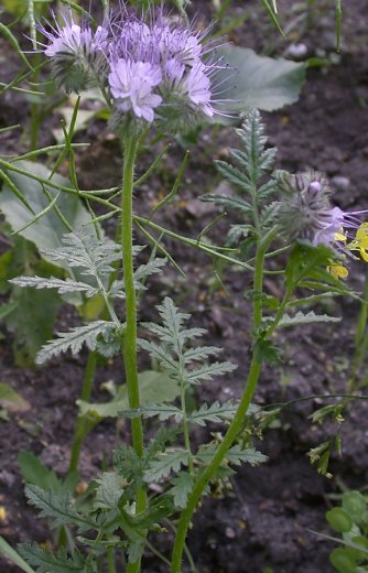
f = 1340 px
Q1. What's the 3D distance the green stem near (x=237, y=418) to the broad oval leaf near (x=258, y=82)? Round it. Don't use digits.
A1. Thirty-nine centimetres

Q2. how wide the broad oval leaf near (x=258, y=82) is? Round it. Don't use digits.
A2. Four centimetres

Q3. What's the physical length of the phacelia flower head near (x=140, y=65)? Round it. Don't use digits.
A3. Eight centimetres

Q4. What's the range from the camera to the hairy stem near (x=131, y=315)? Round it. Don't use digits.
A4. Fifty-nine centimetres

